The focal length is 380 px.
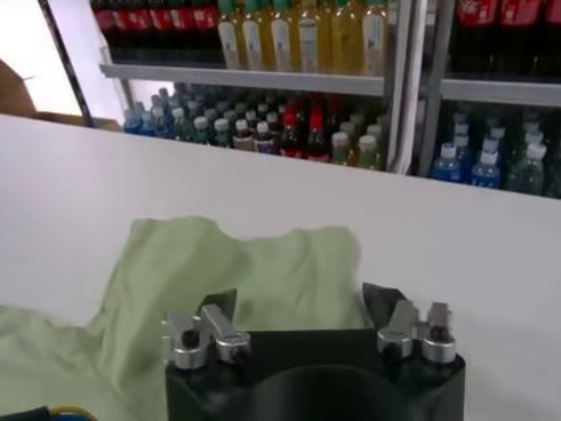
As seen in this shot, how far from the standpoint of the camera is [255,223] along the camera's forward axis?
29.8 centimetres

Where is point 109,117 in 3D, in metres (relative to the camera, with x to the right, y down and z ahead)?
(-1.048, -0.569, 2.350)

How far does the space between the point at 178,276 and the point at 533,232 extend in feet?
0.781

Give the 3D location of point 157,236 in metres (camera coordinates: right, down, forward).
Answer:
(-0.084, 0.018, 0.261)

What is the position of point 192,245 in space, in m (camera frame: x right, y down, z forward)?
(-0.057, 0.023, 0.248)

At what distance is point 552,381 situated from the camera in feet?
0.561

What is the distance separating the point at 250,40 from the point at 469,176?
0.600 metres

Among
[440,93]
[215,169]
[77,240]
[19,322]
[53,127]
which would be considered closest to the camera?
[19,322]

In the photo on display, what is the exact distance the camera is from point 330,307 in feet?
0.726

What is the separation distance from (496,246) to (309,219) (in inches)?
5.20

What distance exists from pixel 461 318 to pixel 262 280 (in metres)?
0.120

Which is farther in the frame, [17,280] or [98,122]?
[98,122]

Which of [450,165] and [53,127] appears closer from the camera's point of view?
[53,127]

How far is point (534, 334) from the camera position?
0.628 feet

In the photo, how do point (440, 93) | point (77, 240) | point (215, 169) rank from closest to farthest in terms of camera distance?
point (77, 240), point (215, 169), point (440, 93)

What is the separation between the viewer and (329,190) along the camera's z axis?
12.76 inches

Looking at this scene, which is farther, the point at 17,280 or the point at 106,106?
the point at 106,106

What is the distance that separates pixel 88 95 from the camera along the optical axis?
233.3 centimetres

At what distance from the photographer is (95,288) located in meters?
0.260

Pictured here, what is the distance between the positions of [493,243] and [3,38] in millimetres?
3064

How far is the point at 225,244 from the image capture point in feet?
0.863

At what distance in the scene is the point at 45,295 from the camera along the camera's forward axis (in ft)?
0.851

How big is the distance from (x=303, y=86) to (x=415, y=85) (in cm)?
29.3
